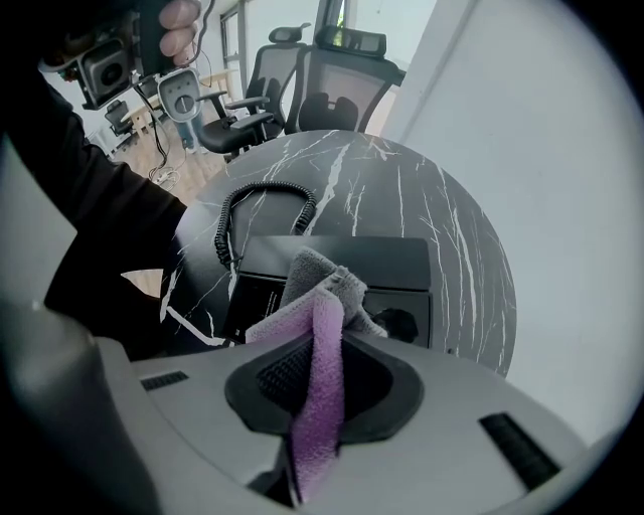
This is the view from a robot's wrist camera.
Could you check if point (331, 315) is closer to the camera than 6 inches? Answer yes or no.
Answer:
yes
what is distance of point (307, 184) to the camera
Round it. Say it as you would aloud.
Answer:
ten inches
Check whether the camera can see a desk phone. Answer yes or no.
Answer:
yes
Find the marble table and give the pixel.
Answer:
(442, 220)
